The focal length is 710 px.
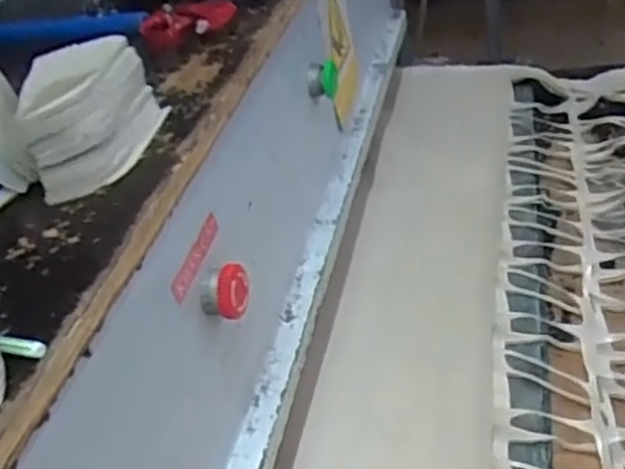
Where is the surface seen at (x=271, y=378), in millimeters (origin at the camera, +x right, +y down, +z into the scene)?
(-34, 121, 597)

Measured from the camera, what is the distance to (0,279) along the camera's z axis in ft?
1.325

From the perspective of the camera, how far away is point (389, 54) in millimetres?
1111

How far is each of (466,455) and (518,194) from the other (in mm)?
361

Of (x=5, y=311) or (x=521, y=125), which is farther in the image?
(x=521, y=125)

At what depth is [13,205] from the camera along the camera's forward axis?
476mm

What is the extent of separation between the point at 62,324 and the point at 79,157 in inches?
5.23

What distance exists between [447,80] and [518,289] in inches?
20.45

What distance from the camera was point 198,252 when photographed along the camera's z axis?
0.492m

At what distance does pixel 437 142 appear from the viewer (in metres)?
1.100

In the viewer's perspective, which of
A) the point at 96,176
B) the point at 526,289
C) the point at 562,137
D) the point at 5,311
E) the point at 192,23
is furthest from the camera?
the point at 562,137

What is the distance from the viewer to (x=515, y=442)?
0.603m

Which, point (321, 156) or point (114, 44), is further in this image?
point (321, 156)

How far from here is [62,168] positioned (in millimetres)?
451

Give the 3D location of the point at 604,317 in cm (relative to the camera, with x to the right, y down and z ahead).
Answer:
(30.0, 8.5, 70.6)

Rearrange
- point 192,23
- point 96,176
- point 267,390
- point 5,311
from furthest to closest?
point 192,23 → point 267,390 → point 96,176 → point 5,311

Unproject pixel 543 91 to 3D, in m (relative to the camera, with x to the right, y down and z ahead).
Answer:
(0.351, -0.217, 1.063)

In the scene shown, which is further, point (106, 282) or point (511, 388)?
point (511, 388)

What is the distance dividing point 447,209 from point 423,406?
0.986 ft

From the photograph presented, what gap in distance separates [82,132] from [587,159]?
67.0 cm

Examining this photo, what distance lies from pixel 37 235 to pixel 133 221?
6.4 centimetres

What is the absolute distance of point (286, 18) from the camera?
662 mm

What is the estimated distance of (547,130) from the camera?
0.988 metres
